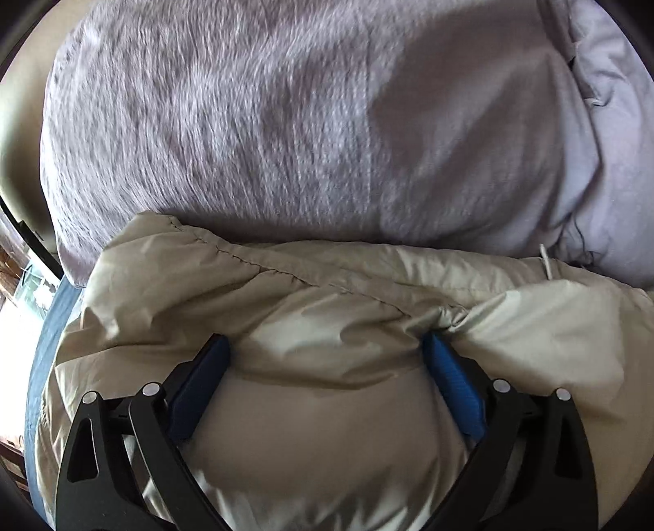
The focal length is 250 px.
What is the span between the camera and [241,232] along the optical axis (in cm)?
13.4

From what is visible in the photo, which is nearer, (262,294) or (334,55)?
(334,55)

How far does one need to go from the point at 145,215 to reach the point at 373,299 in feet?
0.45

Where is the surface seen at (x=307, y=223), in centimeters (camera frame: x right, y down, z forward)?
(-0.9, -2.2, 12.8)

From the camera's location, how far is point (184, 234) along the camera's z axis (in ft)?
0.38

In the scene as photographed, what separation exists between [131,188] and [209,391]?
127mm

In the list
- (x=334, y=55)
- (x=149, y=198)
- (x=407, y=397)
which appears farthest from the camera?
(x=149, y=198)

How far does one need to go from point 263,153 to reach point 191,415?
110 mm

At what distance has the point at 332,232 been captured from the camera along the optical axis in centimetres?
13.4

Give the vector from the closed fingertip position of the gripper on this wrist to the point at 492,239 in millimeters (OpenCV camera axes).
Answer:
(116, -53, 16)

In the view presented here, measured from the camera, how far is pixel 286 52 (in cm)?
7.6

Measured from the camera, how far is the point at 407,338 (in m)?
0.11

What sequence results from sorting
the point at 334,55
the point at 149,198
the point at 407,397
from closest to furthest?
the point at 334,55 → the point at 407,397 → the point at 149,198

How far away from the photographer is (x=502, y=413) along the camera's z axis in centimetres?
5.0

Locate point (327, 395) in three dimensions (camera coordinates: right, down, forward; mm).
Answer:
(1, 57, 99)

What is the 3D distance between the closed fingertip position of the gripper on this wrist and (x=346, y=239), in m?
0.05

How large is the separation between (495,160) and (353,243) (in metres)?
0.10

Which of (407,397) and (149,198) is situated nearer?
(407,397)

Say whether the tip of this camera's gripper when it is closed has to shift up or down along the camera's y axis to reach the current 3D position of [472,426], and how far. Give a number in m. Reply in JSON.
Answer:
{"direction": "down", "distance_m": 0.018}

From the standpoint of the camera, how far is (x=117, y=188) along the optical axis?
11.7cm

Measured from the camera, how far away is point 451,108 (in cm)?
9.5

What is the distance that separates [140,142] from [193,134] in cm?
4.0

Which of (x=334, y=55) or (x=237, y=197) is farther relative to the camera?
(x=237, y=197)

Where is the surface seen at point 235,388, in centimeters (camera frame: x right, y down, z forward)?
(-4.1, 5.6, 9.9)

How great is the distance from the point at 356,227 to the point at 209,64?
11.4cm

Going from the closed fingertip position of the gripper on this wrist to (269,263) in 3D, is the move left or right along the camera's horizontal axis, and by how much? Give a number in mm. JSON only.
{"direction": "left", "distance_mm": 26}

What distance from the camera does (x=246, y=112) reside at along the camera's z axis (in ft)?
0.29
